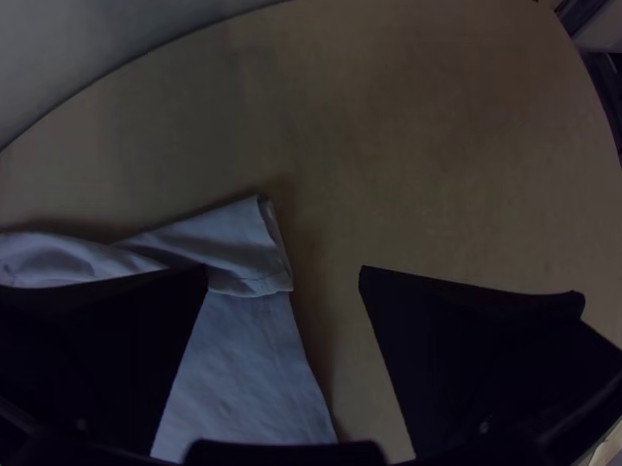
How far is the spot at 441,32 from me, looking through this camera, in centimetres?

Roughly 16.4 centimetres.

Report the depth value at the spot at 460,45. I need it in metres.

The depth is 0.164 metres.

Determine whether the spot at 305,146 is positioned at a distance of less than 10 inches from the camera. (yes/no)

yes

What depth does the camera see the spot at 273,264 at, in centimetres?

The spot at 273,264 sits about 16.4 centimetres away.

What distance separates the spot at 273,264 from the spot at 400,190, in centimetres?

About 8.5 centimetres apart.

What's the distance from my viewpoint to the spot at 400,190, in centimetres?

I'd say 16.9 centimetres.

